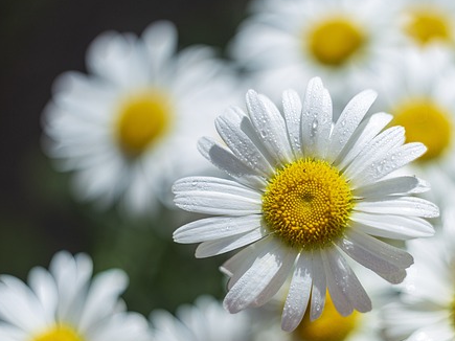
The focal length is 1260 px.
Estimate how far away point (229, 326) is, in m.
0.339
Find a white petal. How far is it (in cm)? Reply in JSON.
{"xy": [217, 228], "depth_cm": 28.7}
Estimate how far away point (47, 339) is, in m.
0.333
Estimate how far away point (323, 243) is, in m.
0.292
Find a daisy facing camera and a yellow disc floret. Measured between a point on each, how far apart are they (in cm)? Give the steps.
Daisy facing camera: pixel (304, 202), depth ≈ 29.0 cm
Yellow disc floret: pixel (308, 203), depth ≈ 29.0 cm
Offset in the image plane ≈ 0.1 cm
Depth offset = 29.0 - 29.0 = 0.0 cm
Total distance = √(offset in the image plane² + depth offset²) = √(0.1² + 0.0²) = 0.1 cm
